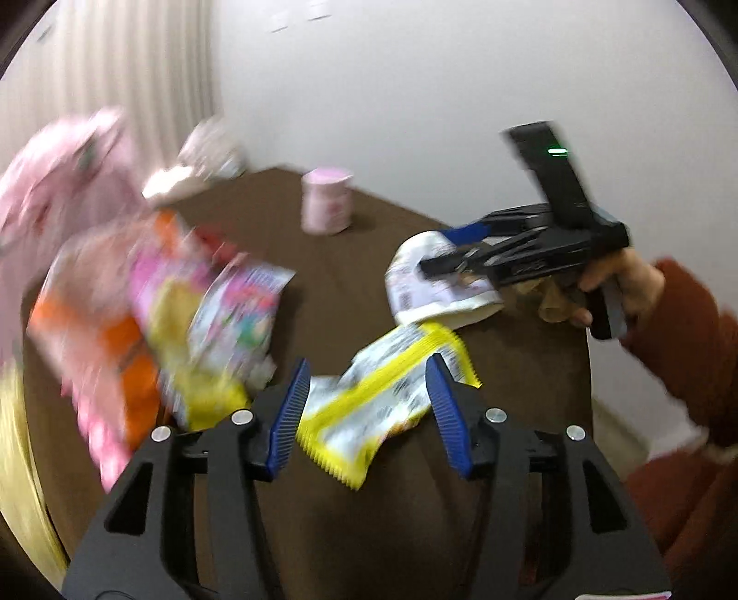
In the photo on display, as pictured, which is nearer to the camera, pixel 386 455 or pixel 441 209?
pixel 386 455

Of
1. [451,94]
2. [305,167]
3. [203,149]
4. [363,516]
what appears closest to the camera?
[363,516]

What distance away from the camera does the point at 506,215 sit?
0.24m

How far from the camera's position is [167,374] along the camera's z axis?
0.12 meters

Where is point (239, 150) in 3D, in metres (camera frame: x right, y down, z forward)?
(-0.850, -0.969, 1.588)

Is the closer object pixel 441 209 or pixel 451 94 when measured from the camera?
pixel 451 94

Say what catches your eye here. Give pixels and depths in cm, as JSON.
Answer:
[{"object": "yellow-edged snack wrapper", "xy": [392, 393], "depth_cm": 15.8}]

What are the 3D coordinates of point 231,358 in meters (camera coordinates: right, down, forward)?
(-0.077, 0.036, 0.146)

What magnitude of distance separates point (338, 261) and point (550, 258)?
195 millimetres

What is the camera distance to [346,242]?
0.31m

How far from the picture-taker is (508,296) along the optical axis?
0.26 metres

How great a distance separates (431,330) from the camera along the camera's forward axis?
0.19 m

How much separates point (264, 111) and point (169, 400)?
1545 millimetres

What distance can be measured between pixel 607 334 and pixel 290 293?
298 millimetres

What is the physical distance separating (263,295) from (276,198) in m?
0.25

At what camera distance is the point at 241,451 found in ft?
0.20

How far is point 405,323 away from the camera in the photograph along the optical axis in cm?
20.6

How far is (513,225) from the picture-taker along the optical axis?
0.23m
